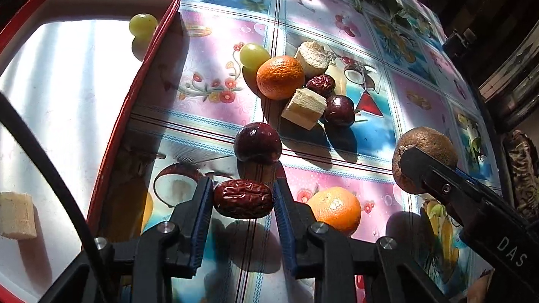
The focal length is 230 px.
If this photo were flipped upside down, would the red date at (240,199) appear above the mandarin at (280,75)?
yes
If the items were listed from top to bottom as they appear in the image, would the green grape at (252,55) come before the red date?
yes
